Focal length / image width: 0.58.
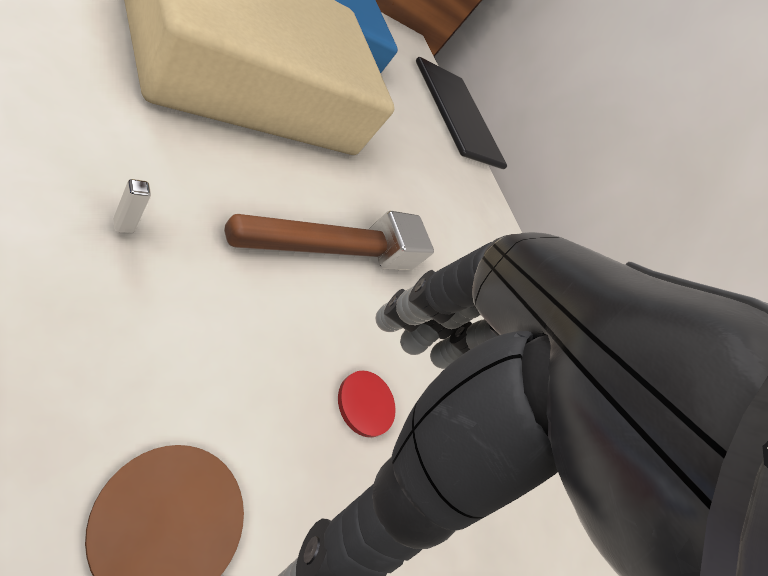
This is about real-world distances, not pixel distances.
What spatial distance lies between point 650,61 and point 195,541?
0.953 metres

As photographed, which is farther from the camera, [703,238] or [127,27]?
[703,238]

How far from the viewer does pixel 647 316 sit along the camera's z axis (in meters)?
0.062

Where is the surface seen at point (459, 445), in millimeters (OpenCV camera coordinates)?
(13, 26, 77)

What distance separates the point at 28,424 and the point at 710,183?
90.1 centimetres

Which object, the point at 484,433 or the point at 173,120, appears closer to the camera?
the point at 484,433

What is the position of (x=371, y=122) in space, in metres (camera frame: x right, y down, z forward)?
(-0.015, -0.196, 0.545)

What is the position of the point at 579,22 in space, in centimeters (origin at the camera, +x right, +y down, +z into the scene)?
(38.0, -51.6, 89.1)

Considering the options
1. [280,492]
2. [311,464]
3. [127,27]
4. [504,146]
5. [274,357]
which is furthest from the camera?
[504,146]

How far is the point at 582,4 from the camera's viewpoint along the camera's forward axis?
88.7 centimetres

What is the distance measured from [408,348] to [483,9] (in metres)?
1.115

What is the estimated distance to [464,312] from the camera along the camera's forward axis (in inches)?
6.62

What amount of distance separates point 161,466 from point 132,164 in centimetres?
24.9

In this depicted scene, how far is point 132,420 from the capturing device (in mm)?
297

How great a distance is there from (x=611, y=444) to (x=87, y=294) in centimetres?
34.9

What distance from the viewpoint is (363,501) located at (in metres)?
0.097

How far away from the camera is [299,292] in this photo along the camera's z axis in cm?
43.3

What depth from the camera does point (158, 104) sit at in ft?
1.411

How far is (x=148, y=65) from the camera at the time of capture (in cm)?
40.5

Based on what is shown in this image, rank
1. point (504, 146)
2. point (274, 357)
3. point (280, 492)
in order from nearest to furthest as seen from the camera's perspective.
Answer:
point (280, 492) < point (274, 357) < point (504, 146)

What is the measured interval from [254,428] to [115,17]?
427 mm

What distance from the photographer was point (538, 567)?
0.453m
